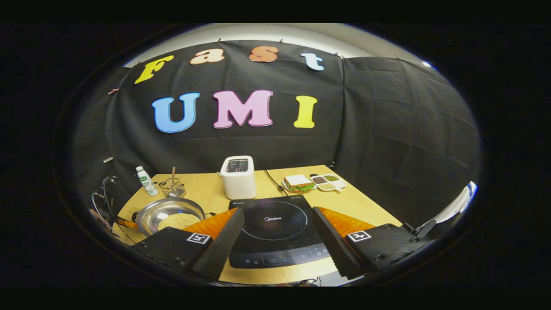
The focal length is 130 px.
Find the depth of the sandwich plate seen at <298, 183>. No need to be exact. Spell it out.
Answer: twenty-three inches
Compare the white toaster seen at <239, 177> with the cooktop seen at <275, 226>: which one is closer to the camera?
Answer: the cooktop
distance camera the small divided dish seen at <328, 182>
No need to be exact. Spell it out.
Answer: twenty-five inches
